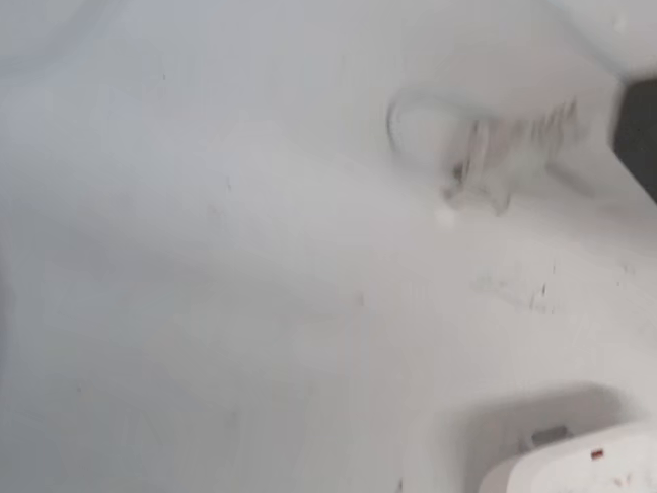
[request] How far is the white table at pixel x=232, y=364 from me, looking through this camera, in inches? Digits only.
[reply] 8.8
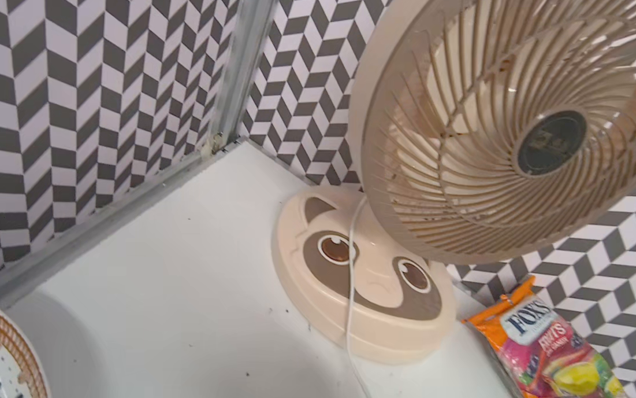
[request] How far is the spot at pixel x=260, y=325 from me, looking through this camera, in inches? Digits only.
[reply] 14.5
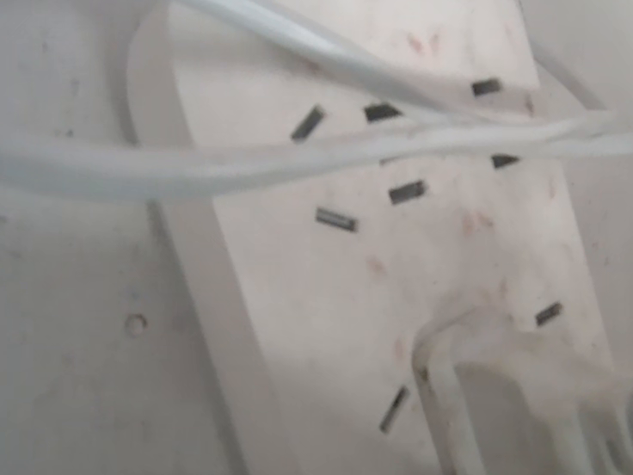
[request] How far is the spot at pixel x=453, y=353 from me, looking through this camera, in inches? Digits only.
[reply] 4.1
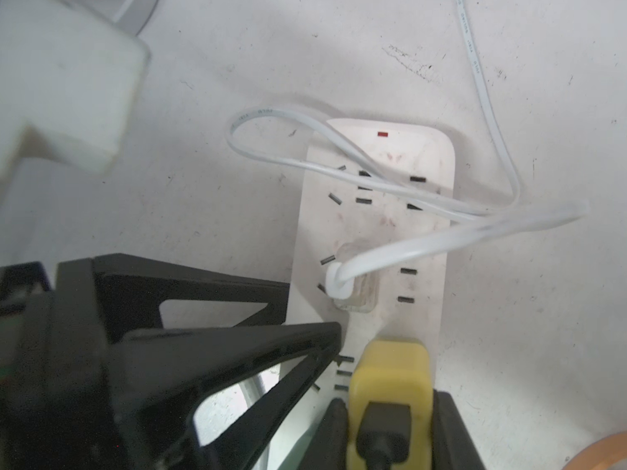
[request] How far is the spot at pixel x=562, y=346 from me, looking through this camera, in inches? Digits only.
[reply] 5.9
